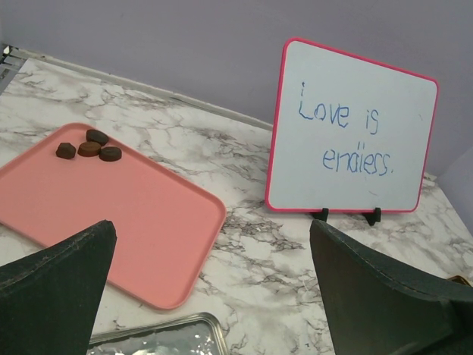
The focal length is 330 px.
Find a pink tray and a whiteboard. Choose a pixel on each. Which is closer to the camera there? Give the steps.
Pink tray: pixel (130, 205), depth ≈ 49.8 cm
Whiteboard: pixel (351, 129), depth ≈ 63.3 cm
Depths: 49.8 < 63.3
Closer: pink tray
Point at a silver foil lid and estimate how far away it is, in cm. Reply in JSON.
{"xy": [161, 345], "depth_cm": 38.6}
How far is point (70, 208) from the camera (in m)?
0.46
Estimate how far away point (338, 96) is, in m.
0.61
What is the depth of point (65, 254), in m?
0.10
